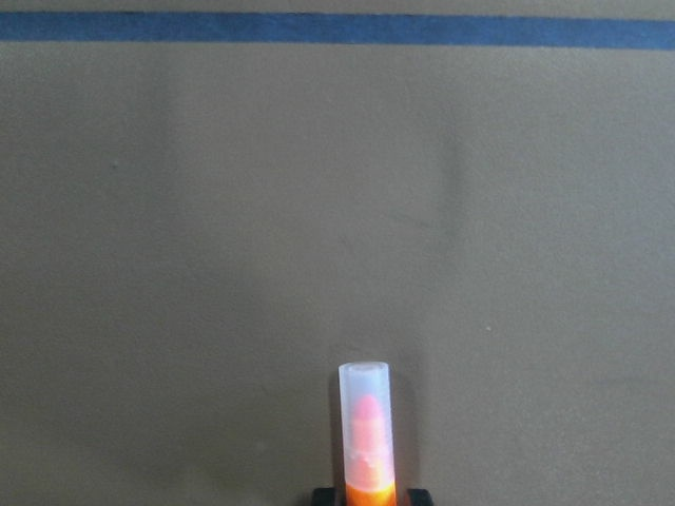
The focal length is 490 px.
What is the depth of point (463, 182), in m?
0.164
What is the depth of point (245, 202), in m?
0.163
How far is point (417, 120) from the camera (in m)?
0.164
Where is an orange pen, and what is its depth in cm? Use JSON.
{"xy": [364, 380], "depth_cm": 15.2}
